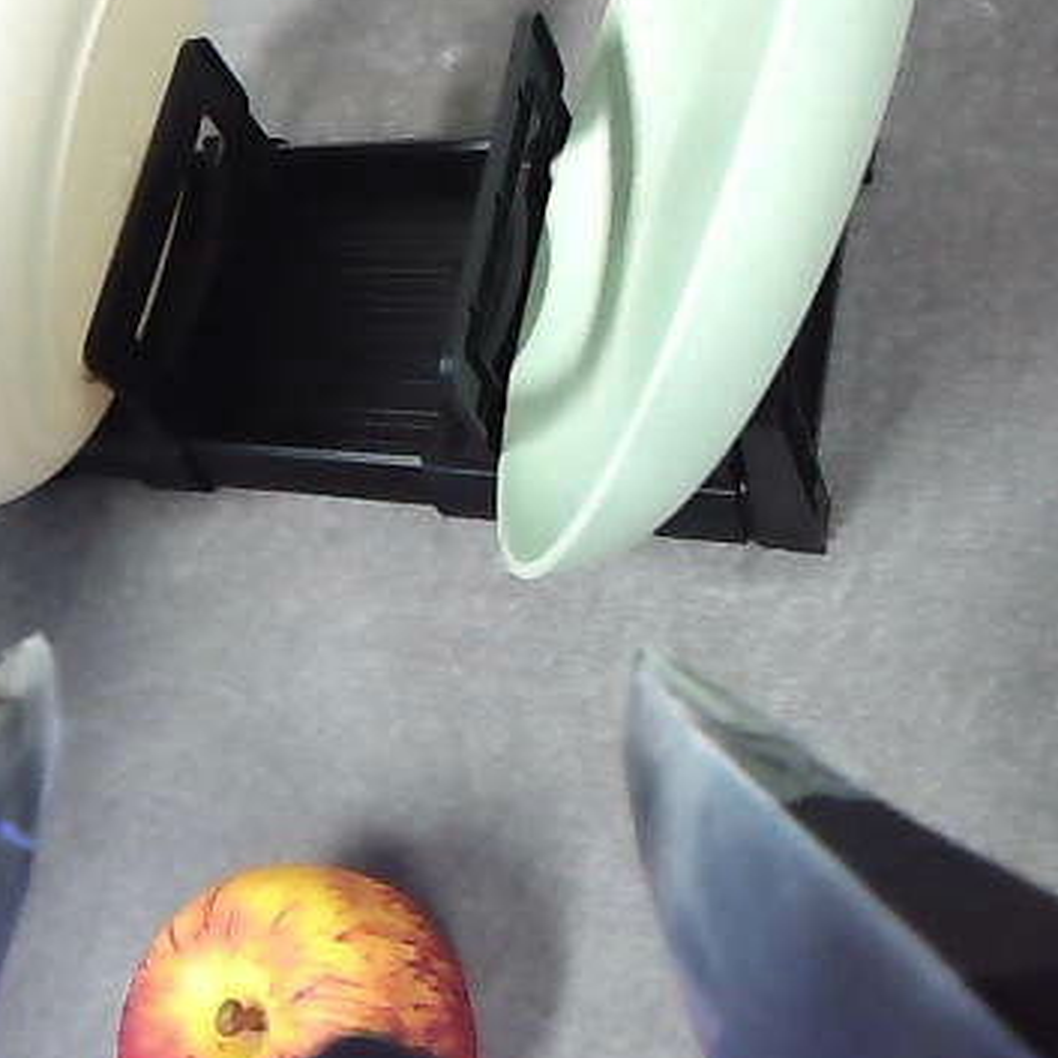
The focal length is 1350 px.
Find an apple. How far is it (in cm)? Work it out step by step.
Location: (295, 957)
Opposite edges: (117, 1046), (452, 952)
Apparent size = sqrt((452 - 117)^2 + (1046 - 952)^2) = 348 px
Real size: about 7.4 cm
Depth = focal length * real size / apparent size = 1350 * 7.4 / 348 = 28.7 cm
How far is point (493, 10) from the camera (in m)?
0.446
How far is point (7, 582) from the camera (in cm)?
42.7
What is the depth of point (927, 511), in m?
0.323
